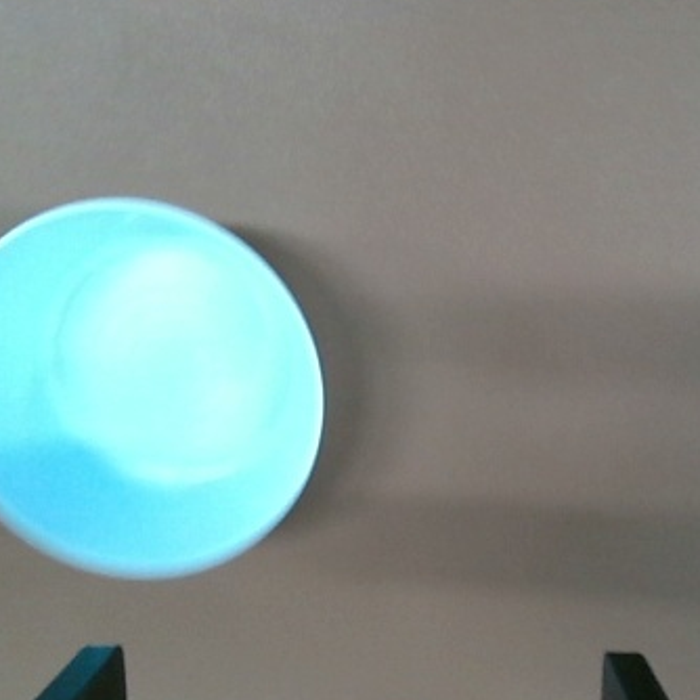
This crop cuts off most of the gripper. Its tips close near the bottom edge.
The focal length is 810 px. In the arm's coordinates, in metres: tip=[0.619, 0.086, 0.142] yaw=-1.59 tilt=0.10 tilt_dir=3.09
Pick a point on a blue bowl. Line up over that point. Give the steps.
Blue bowl: pixel (130, 388)
Spot straight below the gripper: (392, 453)
Error right in the image ~ -0.095 m
Error up in the image ~ 0.026 m
Image right, in the arm's axes = (cos(yaw), sin(yaw)) = (cos(-1.59), sin(-1.59)) = (-0.019, -1.000)
Image up, in the arm's axes = (-sin(yaw), cos(yaw)) = (1.000, -0.019)
Move = error right * image right + error up * image up = -0.095 * (-0.019, -1.000) + 0.026 * (1.000, -0.019) = (0.028, 0.095) m
New position = tip + move = (0.619, 0.086) + (0.028, 0.095) = (0.647, 0.181) m
Distance to move = sqrt(0.028**2 + 0.095**2) = 0.099 m
Lined up already (within 0.02 m)? 0.099 >= 0.02, so no
